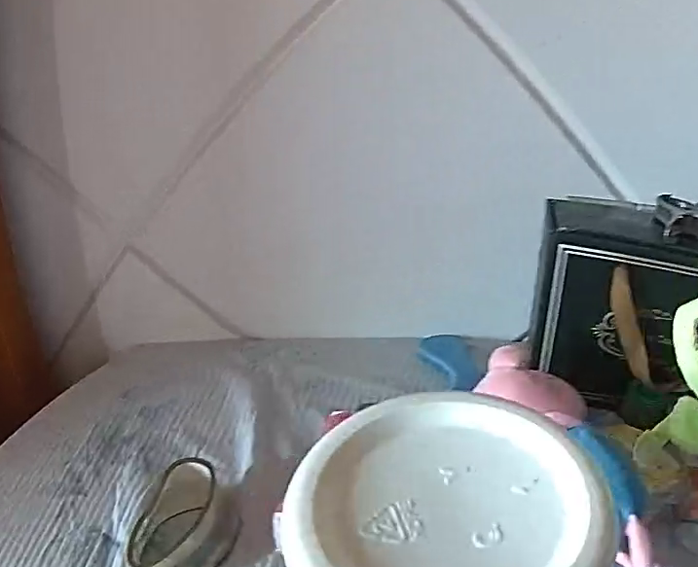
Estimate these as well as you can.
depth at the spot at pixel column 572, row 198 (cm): 59.1
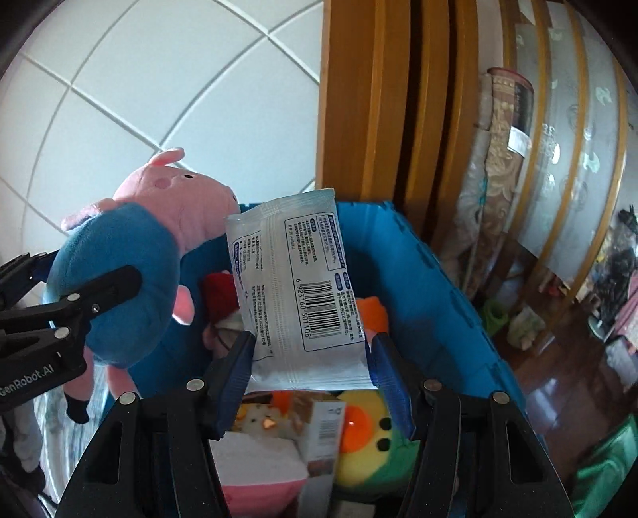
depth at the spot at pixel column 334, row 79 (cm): 43.4
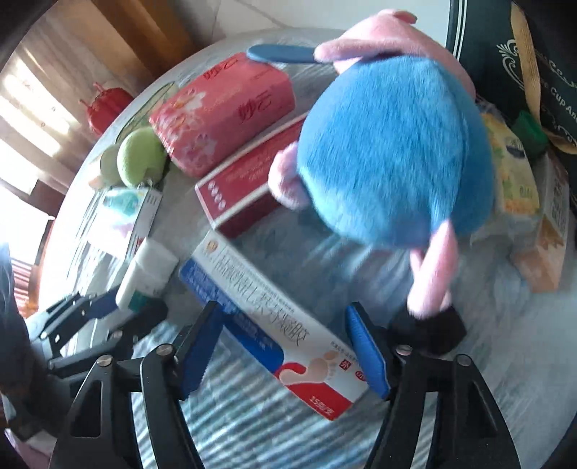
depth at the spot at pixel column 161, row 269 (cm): 14.8
